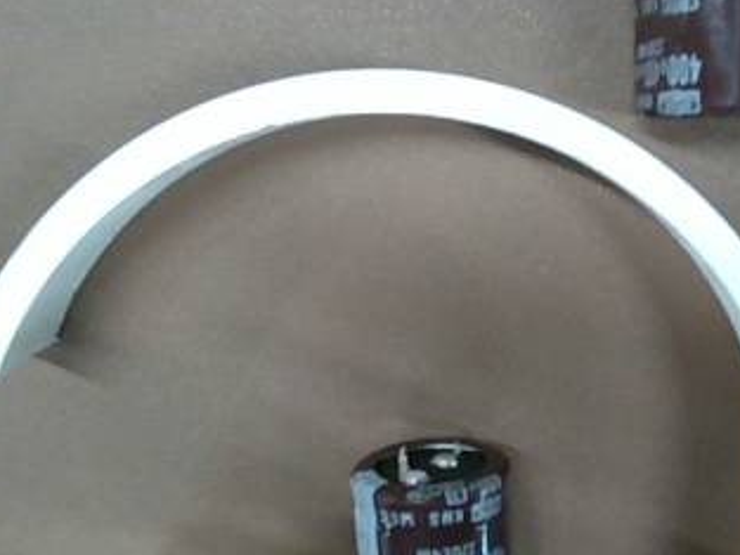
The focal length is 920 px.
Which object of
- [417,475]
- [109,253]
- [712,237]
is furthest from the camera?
[109,253]

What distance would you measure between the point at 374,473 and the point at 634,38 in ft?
0.314

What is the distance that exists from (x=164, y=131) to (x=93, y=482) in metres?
0.081

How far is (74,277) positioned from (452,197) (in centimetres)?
7.4

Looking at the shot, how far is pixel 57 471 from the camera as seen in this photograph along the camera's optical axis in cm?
20.2

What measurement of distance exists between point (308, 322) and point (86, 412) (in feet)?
0.166

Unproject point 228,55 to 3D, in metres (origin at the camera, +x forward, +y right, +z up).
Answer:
(0.181, -0.026, 0.042)

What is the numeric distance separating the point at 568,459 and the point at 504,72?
0.259ft

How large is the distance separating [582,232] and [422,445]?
54mm

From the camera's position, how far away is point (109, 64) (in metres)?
0.185

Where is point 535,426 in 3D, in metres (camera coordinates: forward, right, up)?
(0.185, 0.034, -0.031)

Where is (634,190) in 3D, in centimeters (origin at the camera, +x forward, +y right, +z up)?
(15.2, 4.5, 1.5)

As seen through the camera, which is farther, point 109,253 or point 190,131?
point 109,253

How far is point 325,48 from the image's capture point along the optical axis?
7.00 inches

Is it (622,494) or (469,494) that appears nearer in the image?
(469,494)

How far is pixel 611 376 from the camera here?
180 millimetres

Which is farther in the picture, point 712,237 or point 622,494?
point 622,494

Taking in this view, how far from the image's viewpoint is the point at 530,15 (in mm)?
171

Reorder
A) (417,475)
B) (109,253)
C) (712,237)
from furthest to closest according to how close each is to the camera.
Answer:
(109,253), (417,475), (712,237)

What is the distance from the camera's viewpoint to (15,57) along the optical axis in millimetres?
187

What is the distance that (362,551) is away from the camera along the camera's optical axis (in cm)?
17.2

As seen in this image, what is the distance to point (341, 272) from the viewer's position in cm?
18.5

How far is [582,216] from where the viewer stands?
176mm
